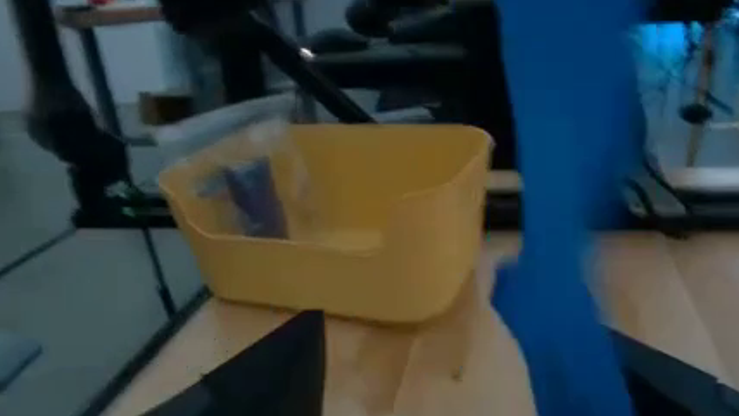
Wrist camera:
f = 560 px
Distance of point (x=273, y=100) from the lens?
Approx. 576 mm
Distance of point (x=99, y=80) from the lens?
Approx. 2776 mm
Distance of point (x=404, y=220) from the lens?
Approx. 394 mm
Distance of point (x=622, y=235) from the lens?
Approx. 547 mm
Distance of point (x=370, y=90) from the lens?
Approx. 1016 mm
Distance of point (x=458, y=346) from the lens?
Approx. 417 mm
